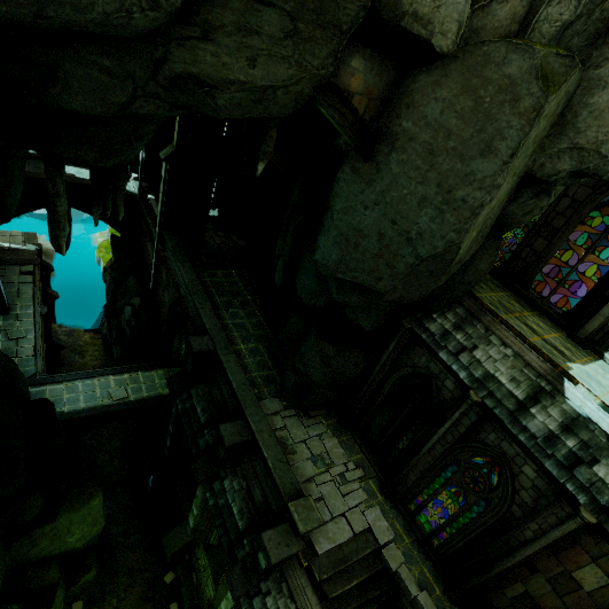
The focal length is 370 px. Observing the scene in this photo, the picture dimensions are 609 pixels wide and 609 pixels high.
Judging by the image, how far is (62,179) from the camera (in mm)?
7132

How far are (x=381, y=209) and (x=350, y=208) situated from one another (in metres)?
0.86

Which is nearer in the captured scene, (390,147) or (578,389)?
(390,147)

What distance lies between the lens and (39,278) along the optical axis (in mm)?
26725

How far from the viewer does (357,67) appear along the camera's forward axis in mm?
7414

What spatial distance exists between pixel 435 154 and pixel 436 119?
658 millimetres

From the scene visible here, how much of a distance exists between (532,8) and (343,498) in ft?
46.2

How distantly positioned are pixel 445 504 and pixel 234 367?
12.0m

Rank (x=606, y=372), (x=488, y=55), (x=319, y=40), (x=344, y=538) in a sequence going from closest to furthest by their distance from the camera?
1. (x=319, y=40)
2. (x=488, y=55)
3. (x=606, y=372)
4. (x=344, y=538)

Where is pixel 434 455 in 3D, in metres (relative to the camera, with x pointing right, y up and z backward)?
(4.25, -4.99, -11.69)

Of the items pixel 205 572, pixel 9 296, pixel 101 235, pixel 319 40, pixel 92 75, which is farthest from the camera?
pixel 101 235

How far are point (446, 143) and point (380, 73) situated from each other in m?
1.97

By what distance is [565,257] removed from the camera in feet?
85.5

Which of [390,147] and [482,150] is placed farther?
[390,147]

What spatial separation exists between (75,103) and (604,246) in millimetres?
29616

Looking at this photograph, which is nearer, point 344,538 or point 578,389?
point 578,389

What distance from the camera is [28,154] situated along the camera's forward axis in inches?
981

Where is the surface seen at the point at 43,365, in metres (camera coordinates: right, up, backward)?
(-14.98, -3.57, -21.06)

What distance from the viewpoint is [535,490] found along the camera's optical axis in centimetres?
934

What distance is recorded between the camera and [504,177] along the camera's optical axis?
7820 mm

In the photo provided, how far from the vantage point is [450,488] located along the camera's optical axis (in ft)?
55.4

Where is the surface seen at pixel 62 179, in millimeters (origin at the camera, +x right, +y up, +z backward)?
(-4567, 2331, -7132)

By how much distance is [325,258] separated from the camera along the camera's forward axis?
11.0 meters
